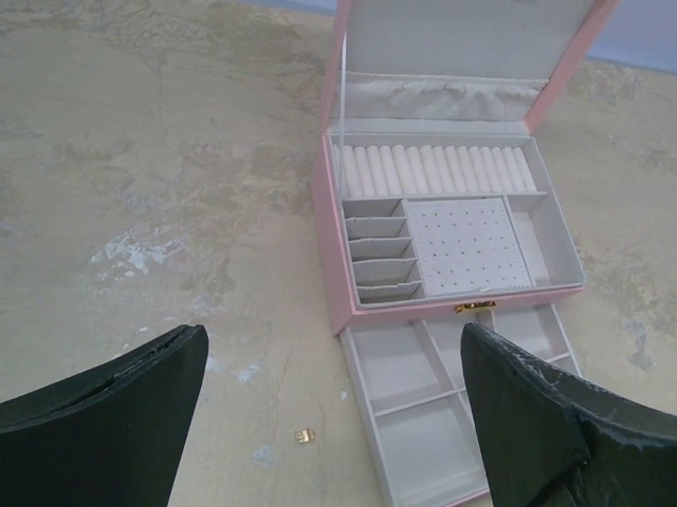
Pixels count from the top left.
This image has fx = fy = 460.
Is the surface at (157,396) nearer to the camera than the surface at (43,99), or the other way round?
the surface at (157,396)
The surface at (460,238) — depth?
411 mm
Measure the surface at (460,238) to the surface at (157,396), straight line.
342 mm
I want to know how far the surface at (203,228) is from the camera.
441 mm
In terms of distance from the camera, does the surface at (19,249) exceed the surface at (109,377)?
yes
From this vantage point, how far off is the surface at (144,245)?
423 mm
